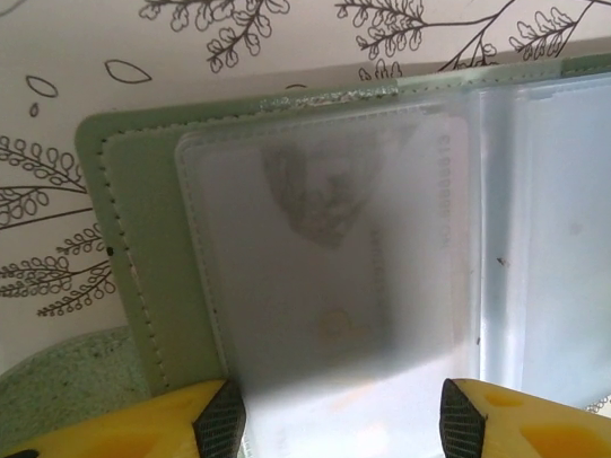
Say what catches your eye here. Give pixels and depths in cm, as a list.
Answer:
- pale credit card [328, 249]: 8.9 cm

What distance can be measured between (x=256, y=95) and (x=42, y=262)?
0.161ft

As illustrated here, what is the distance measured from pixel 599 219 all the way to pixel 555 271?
0.058 feet

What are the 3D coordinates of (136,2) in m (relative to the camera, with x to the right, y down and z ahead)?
(-0.028, -0.037, 0.074)

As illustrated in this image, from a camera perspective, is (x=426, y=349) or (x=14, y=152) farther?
(x=426, y=349)

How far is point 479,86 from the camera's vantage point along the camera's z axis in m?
0.092

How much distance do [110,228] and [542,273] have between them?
3.85 inches

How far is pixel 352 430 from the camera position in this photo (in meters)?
0.105

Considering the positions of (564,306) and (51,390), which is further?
(564,306)

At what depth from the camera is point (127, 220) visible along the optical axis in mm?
80

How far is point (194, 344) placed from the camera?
8.8 centimetres

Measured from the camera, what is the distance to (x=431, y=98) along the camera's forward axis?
0.286 feet

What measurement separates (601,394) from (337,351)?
0.096m

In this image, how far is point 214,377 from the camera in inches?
3.56

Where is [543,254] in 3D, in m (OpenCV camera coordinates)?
(0.058, 0.006, 0.104)

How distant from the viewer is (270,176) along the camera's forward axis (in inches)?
3.26

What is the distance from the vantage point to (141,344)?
0.279ft
